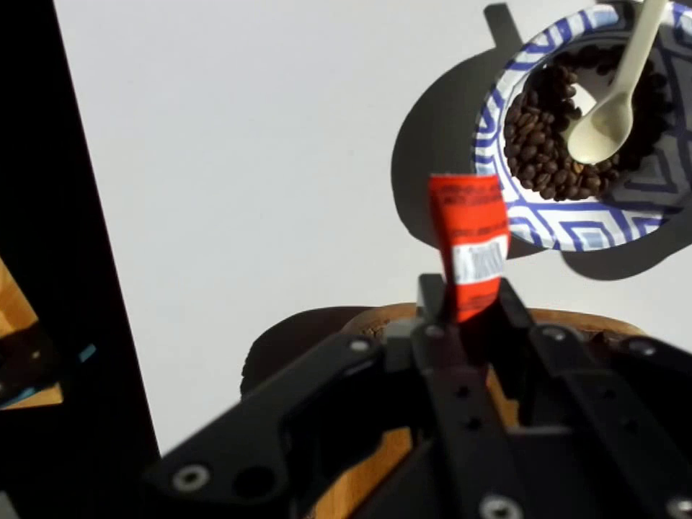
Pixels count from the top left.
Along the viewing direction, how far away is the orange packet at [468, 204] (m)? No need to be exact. 0.14 m
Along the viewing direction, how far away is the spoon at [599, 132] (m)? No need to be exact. 0.32 m
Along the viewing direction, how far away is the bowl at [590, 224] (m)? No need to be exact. 0.34 m
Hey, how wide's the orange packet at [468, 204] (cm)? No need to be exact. 2 cm
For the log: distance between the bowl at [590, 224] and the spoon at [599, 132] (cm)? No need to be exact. 6 cm
